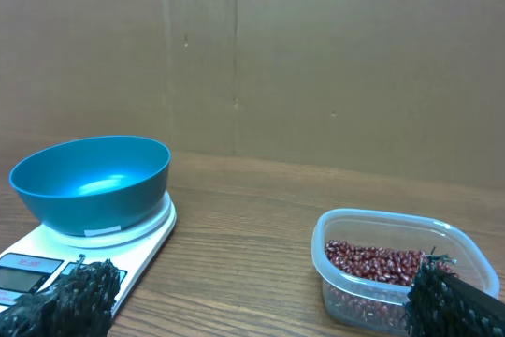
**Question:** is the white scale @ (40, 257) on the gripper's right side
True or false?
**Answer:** False.

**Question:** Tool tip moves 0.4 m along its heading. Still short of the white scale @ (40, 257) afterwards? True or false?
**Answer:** False.

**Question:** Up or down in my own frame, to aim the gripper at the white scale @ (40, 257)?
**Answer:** Down.

